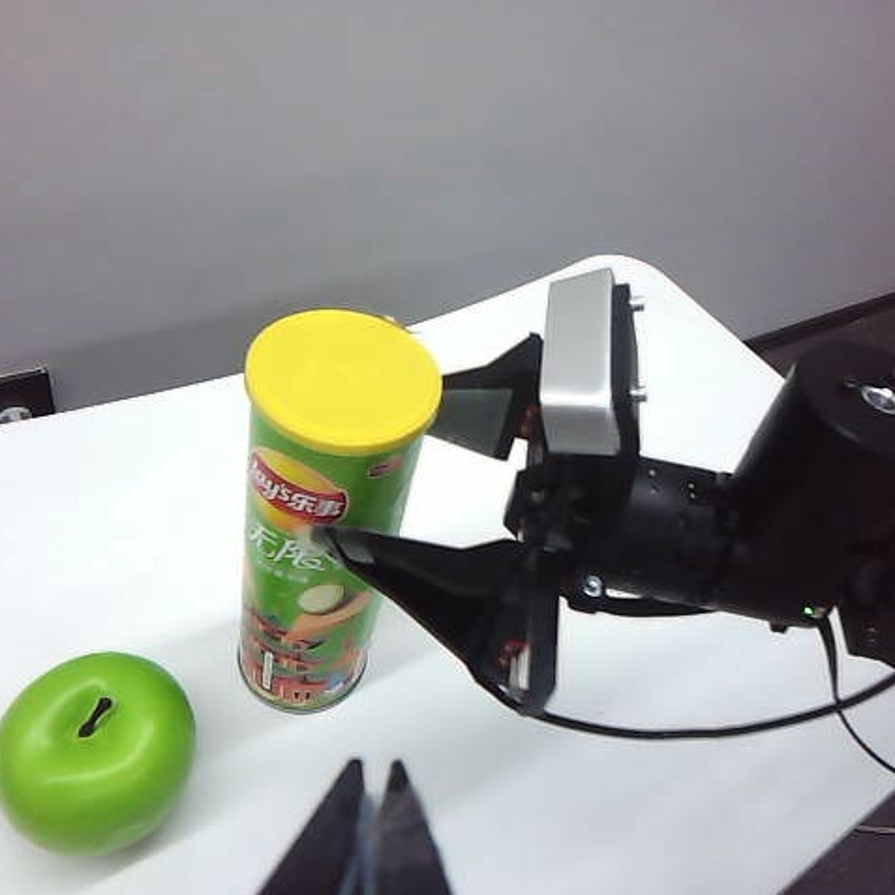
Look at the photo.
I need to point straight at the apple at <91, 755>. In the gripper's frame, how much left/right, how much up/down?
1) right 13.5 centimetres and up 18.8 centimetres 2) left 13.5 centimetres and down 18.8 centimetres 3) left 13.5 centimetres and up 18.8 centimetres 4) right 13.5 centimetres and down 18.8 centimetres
2)
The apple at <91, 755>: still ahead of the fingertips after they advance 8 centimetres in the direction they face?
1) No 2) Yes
2)
